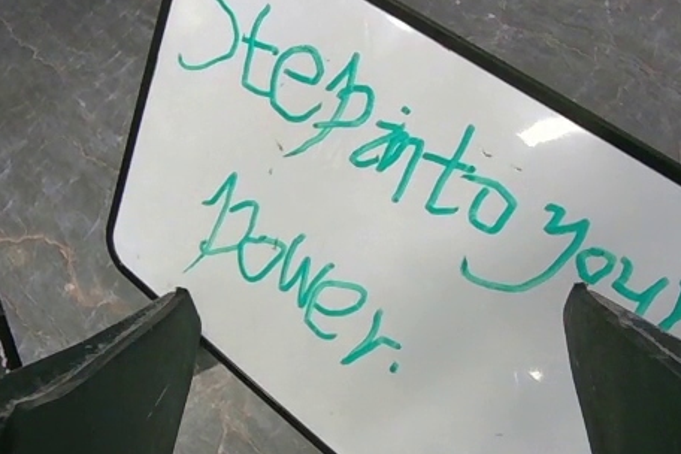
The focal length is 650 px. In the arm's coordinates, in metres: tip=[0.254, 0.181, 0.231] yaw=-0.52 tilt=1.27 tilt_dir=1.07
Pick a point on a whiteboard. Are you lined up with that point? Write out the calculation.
Whiteboard: pixel (375, 196)
Going straight down, the gripper lands at: (410, 396)
Offset right in the picture ≈ -0.012 m
Offset up in the picture ≈ 0.078 m
Picture right, in the arm's axes = (cos(yaw), sin(yaw)) = (cos(-0.52), sin(-0.52)) = (0.868, -0.497)
Picture up, in the arm's axes = (-sin(yaw), cos(yaw)) = (0.497, 0.868)
Move = offset right × picture right + offset up × picture up = -0.012 × (0.868, -0.497) + 0.078 × (0.497, 0.868) = (0.028, 0.074) m
Goal = tip + move = (0.254, 0.181) + (0.028, 0.074) = (0.282, 0.255) m
Distance to move = √(0.028² + 0.074²) = 0.079 m
Lined up (within 0.02 m)? 0.079 ≥ 0.02, so no
